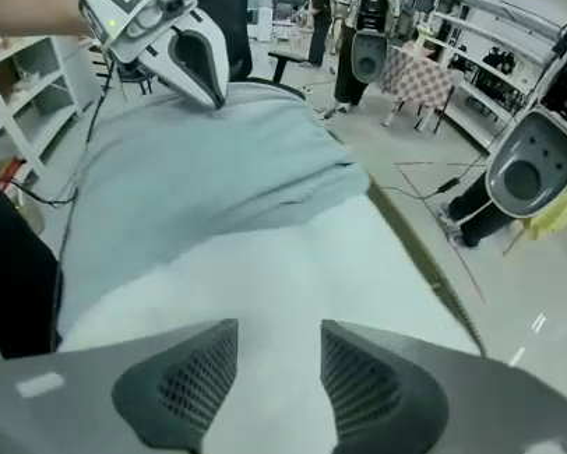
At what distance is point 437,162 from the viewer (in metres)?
1.794

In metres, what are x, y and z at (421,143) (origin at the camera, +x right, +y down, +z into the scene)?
(1.500, -0.898, 1.965)

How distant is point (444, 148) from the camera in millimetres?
2000

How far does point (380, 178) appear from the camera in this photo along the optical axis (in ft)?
5.026

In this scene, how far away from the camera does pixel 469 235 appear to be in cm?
115.5

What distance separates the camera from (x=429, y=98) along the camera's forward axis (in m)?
1.744

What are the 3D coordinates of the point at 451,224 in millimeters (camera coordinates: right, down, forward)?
(1173, -11, 1251)

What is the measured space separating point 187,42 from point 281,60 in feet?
3.933

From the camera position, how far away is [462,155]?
78.61 inches

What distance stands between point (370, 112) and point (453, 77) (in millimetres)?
999

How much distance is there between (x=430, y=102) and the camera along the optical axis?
5.856 ft

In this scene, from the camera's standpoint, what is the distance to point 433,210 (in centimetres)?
139.8

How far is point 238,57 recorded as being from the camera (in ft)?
3.474

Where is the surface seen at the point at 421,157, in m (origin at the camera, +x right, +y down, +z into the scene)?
(1.352, -0.674, 1.799)
